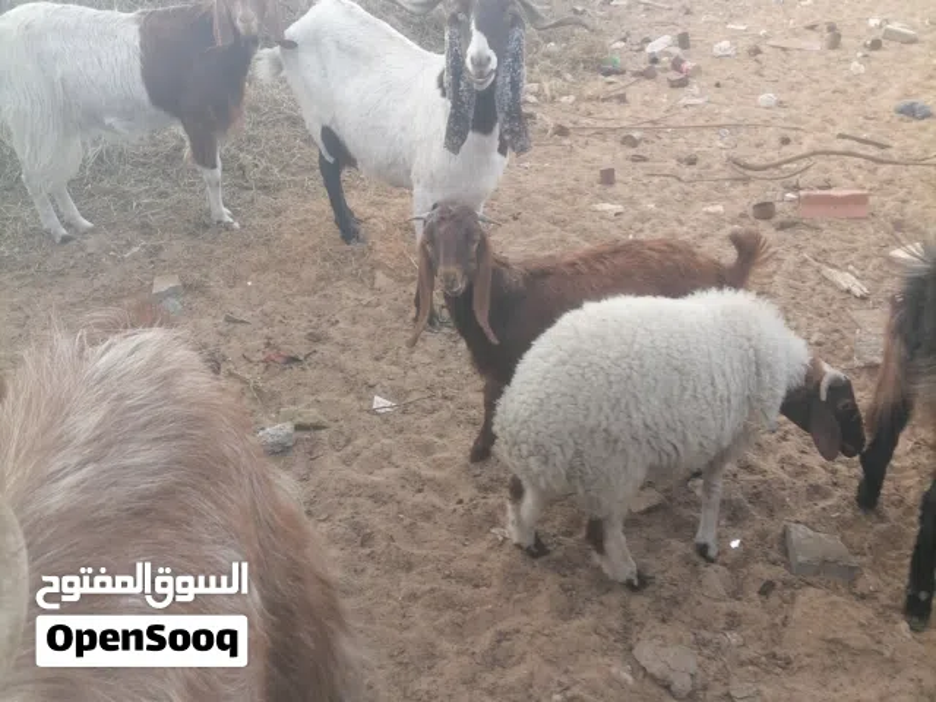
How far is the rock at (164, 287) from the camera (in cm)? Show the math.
Opposite edges: (151, 287), (181, 287)
Actual size: about 9.7 cm
Apparent size = 181 - 151 = 30 px
Focal length: about 940 px
Depth = focal length * actual size / apparent size = 940 * 9.7 / 30 = 303.9 cm
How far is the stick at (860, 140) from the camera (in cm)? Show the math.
Opposite edges: (836, 134), (891, 147)
Actual size: about 24.9 cm
Apparent size = sqrt((891 - 836)^2 + (147 - 134)^2) = 57 px
Depth = focal length * actual size / apparent size = 940 * 24.9 / 57 = 410.6 cm
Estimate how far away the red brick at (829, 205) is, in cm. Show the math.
Opposite edges: (797, 203), (869, 203)
Actual size: about 26.6 cm
Apparent size = 869 - 797 = 72 px
Depth = focal length * actual size / apparent size = 940 * 26.6 / 72 = 347.3 cm
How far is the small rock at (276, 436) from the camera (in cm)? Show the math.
Opposite edges: (257, 437), (296, 437)
Actual size: about 9.6 cm
Apparent size = 296 - 257 = 39 px
Depth = focal length * actual size / apparent size = 940 * 9.6 / 39 = 231.4 cm
